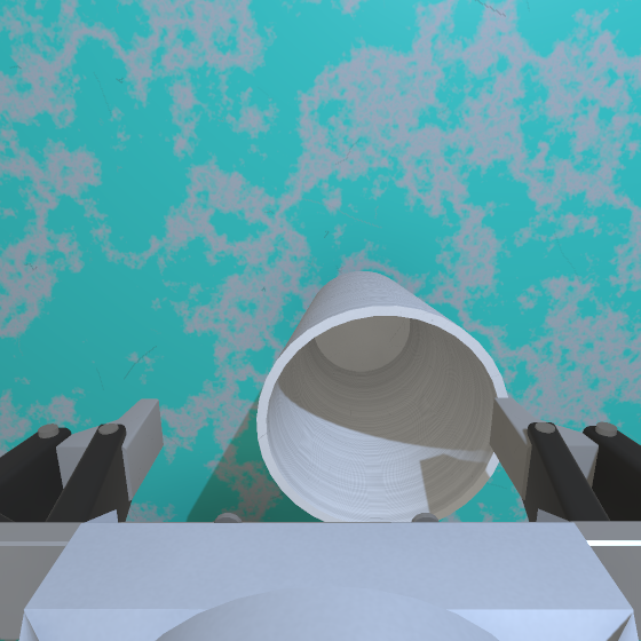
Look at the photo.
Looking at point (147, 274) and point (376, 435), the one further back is point (147, 274).
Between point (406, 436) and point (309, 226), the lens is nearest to point (406, 436).
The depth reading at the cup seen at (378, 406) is 23.7cm.
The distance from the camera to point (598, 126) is 23.8cm.
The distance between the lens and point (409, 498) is 18.1cm.
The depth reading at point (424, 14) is 22.6cm.
